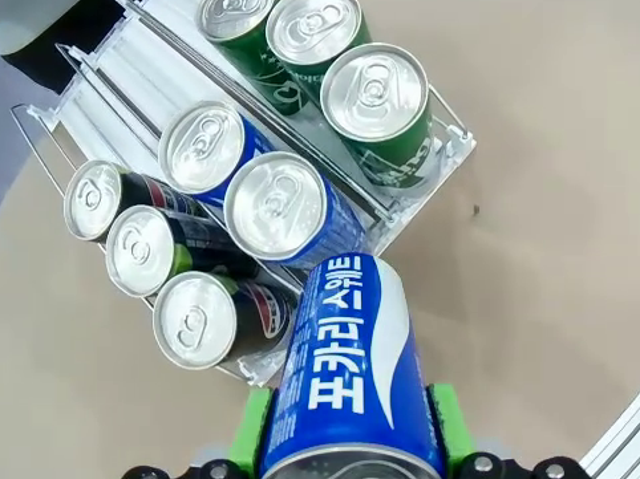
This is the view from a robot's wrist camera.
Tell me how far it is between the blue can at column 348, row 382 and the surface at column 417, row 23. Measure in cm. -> 34.0 cm
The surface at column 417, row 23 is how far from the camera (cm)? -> 36.9 cm
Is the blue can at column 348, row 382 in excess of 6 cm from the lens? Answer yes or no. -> yes
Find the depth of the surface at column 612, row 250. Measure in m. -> 0.306 m
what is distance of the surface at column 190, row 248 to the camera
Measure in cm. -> 26.7 cm
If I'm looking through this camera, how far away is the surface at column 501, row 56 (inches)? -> 13.6 in
